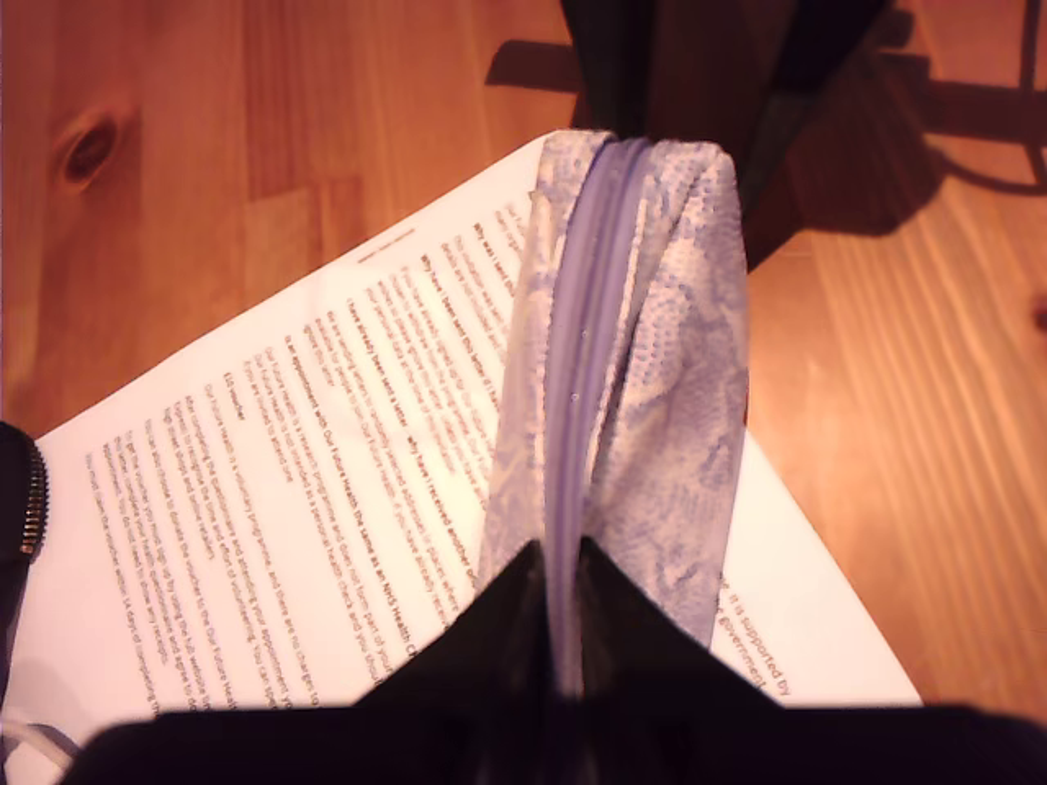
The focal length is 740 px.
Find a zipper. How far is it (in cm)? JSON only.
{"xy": [601, 228], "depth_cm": 14.0}
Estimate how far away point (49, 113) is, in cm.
31.5
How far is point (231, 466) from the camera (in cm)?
24.4
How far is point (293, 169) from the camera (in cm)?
27.4
